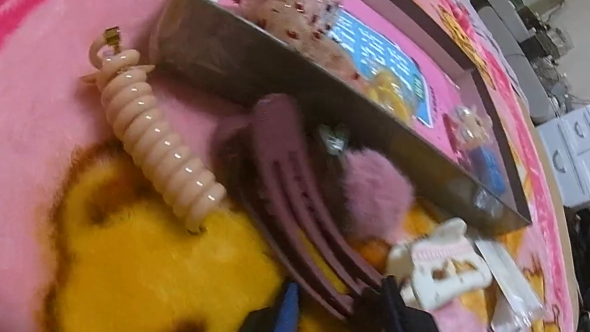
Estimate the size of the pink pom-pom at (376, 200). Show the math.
Physical span ≈ 3.7 cm
Edge pixels: (373, 236), (381, 154)
Span in the image = sqrt((381 - 373)^2 + (236 - 154)^2) = 82 px
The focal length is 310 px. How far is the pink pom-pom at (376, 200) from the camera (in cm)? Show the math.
Depth = focal length * physical span / span in the image = 310 * 3.7 / 82 = 14.0 cm
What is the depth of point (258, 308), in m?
0.098
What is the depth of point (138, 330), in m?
0.069
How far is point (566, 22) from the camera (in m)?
1.643
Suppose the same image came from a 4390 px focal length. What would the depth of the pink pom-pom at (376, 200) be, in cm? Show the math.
Depth = focal length * physical span / span in the image = 4390 * 3.7 / 82 = 198.1 cm
